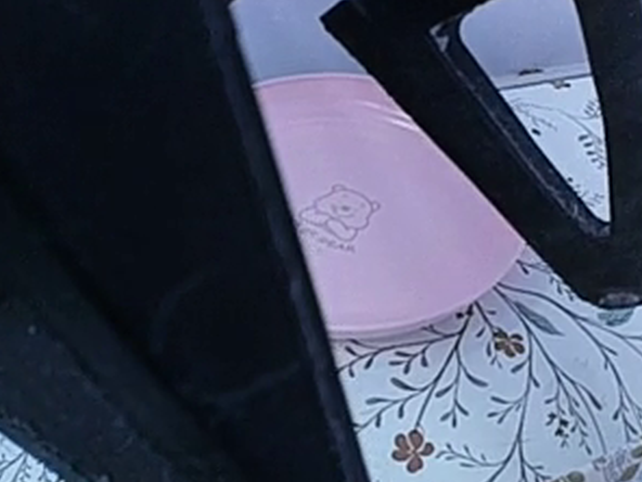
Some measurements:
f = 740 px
Q: If you measured straight from the surface at column 365, row 276 to the surface at column 267, row 74 with a ruler, what would you get? Use cm.
A: About 21.2cm.
Q: If you measured straight from the surface at column 606, row 365 to the surface at column 439, row 142 with a ruler, what would you get? Use cm.
A: About 24.4cm.
Q: If you measured straight from the surface at column 384, row 285 to the surface at column 328, row 157 with a ruler, what would you get? Use cm.
A: About 9.8cm.
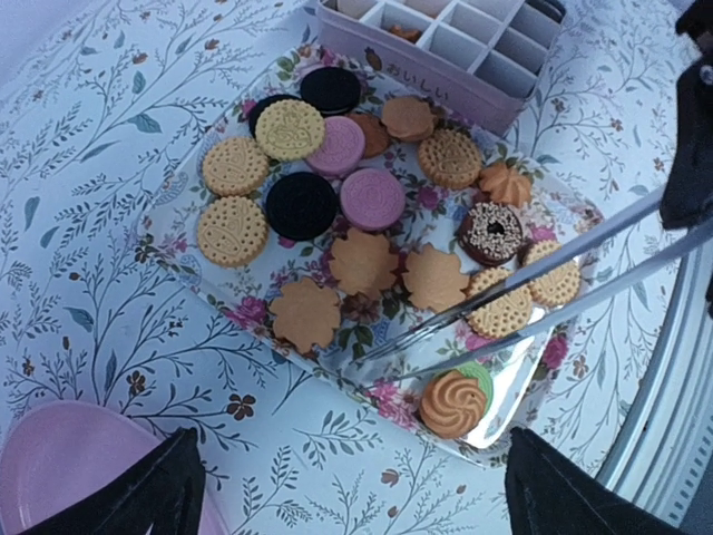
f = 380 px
Q: If you measured straight from the surface at column 175, row 80 to the surface at column 409, row 193 with a ruler, what would you get? Use cm.
A: About 22.5cm.
Q: If you measured straight from the surface at column 202, row 295 to the surface at column 251, row 95 with a ruler, what would you get? Use cm.
A: About 15.5cm.
Q: If you measured straight from the surface at column 86, row 279 to the surface at column 222, row 79 with a ruler, what would you get? Use cm.
A: About 19.5cm.
